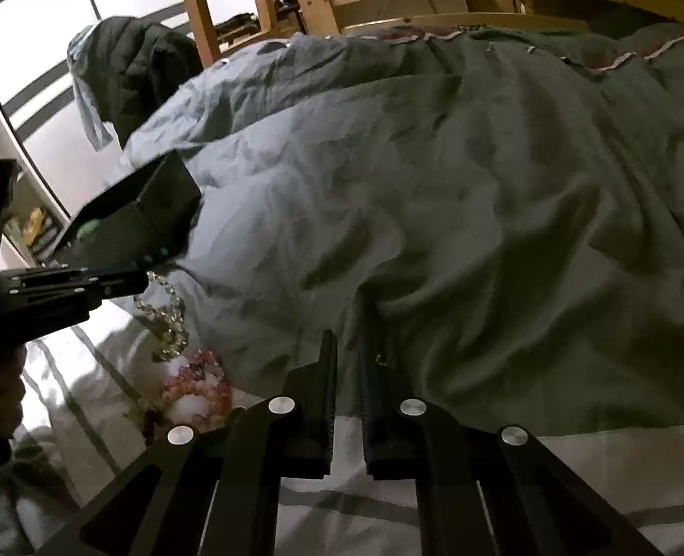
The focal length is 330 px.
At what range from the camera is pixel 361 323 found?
17.1 centimetres

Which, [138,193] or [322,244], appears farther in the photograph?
[138,193]

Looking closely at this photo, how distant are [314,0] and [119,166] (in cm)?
67.7

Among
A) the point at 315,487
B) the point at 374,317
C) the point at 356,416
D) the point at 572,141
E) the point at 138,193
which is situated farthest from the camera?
the point at 138,193

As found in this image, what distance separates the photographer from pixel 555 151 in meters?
0.198

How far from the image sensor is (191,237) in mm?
282

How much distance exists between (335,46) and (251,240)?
30.0cm

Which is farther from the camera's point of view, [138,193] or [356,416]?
[138,193]

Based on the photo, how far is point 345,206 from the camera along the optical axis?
236mm

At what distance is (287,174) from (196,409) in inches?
8.40

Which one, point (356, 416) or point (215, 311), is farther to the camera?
point (215, 311)

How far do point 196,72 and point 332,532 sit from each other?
4.789ft

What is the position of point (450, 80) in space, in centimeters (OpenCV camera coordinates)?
(13.1, -23.9, 32.8)

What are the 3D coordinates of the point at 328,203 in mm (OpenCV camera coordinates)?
(-10, -57, 244)

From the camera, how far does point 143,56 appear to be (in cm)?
91.5

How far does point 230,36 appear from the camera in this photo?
1.439 metres

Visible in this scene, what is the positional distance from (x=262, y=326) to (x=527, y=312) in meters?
0.152

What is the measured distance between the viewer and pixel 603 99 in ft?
0.684

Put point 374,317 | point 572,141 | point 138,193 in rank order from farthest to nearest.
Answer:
1. point 138,193
2. point 572,141
3. point 374,317

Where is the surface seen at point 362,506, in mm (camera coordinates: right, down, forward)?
(8, 98, 115)

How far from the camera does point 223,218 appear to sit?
27.9cm

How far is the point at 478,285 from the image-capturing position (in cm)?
15.4

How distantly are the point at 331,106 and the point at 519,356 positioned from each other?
316 mm
